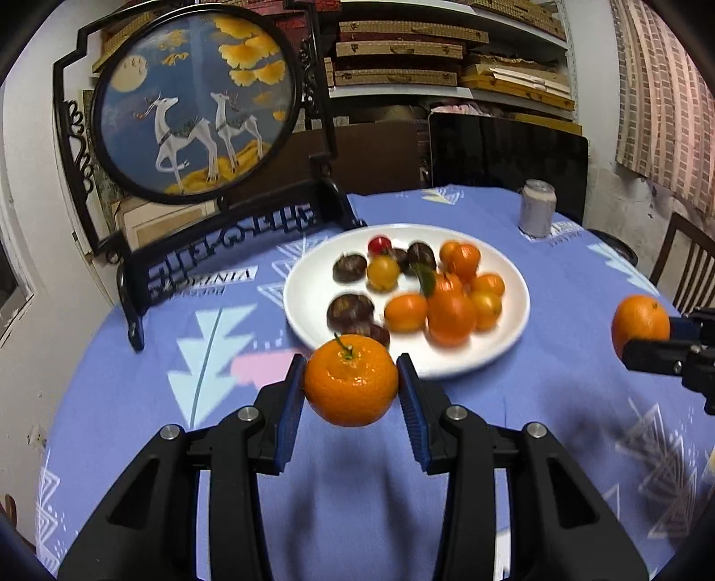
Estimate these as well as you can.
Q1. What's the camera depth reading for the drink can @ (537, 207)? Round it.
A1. 37 cm

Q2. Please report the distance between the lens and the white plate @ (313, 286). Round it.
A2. 31 cm

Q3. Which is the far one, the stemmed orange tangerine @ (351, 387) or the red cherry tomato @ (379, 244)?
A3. the red cherry tomato

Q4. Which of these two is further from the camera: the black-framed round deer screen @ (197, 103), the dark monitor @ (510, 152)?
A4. the dark monitor

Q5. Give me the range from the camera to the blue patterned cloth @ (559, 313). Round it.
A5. 25 cm

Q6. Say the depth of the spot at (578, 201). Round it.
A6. 106 cm

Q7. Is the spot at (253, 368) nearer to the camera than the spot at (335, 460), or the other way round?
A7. the spot at (335, 460)

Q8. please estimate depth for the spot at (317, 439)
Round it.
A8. 18 cm

